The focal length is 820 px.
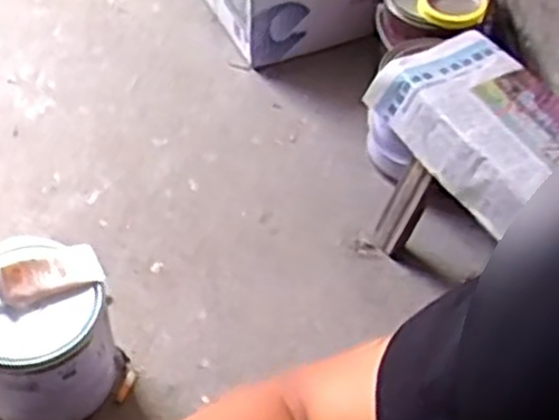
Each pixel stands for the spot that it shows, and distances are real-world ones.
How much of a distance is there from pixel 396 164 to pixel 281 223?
190 millimetres

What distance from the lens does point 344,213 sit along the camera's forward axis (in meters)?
1.138

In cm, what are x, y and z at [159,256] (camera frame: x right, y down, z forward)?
(-16.2, 6.3, 109.5)

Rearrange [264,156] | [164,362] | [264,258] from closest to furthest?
[164,362]
[264,258]
[264,156]

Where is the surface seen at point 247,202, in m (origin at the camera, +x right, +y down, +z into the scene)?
(-0.045, -0.010, 1.142)

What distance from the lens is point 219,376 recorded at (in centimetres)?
99.6

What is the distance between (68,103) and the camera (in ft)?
4.222

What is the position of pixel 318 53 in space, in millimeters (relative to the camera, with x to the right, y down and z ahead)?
(64, -261, 1357)

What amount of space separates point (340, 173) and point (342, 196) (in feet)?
0.142

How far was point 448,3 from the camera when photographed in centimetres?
120.1

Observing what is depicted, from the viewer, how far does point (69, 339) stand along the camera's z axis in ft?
2.696

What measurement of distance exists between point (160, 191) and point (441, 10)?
1.603 ft

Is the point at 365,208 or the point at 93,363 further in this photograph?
the point at 365,208

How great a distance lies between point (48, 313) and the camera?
33.02 inches

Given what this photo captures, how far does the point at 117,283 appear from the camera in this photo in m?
1.065

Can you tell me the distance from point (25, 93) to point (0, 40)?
0.508 ft

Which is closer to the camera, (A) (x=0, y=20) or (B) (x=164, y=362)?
(B) (x=164, y=362)

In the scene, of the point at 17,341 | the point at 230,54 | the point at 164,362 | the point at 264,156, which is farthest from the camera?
the point at 230,54

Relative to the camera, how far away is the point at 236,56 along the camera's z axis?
136.6 cm

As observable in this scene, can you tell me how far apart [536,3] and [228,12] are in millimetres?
495

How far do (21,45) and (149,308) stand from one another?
61.1 cm

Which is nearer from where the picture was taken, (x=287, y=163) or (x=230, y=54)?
(x=287, y=163)

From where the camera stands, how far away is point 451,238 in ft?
3.760
